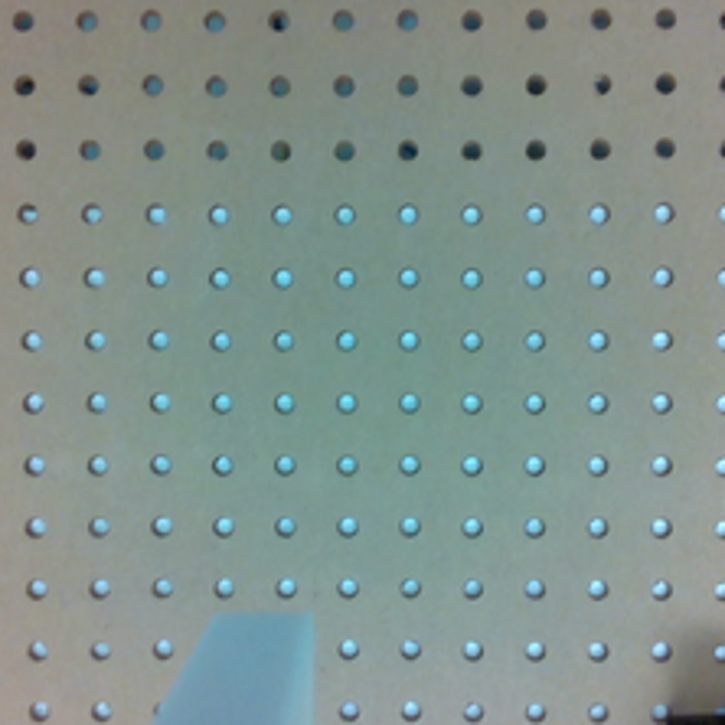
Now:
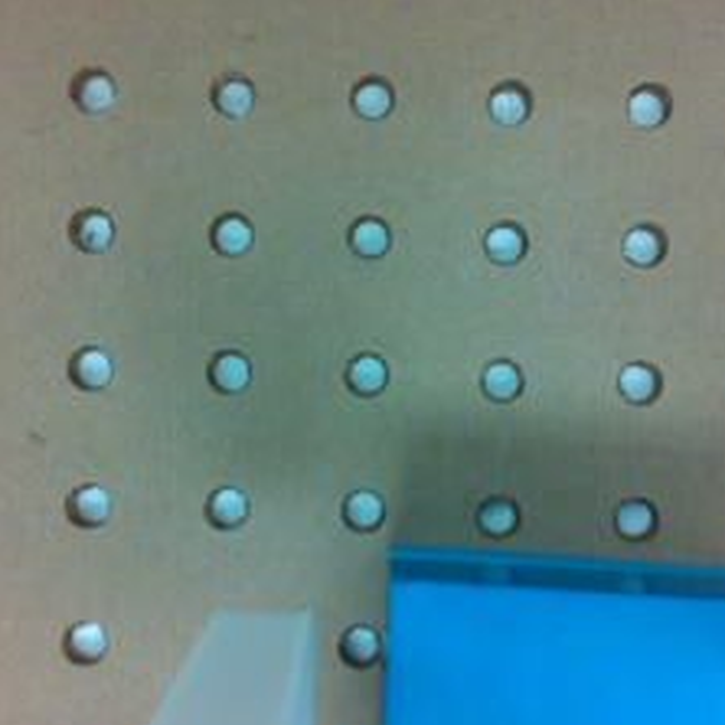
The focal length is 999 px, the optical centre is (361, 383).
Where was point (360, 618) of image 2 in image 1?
out of view
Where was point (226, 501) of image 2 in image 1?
out of view
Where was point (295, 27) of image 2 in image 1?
[141, 629]
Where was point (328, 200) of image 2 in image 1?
[158, 704]
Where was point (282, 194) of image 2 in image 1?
[137, 702]
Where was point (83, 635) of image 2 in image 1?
out of view
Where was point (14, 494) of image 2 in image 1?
out of view
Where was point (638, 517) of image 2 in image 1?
out of view
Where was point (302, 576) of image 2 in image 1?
out of view
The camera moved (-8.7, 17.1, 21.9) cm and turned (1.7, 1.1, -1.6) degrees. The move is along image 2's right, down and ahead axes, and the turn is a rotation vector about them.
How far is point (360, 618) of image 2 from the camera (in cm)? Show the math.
In image 1: out of view, so can't triangulate
Depth by eye ~ 18.1 cm
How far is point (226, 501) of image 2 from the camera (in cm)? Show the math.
In image 1: out of view, so can't triangulate
Depth by eye ~ 17.9 cm
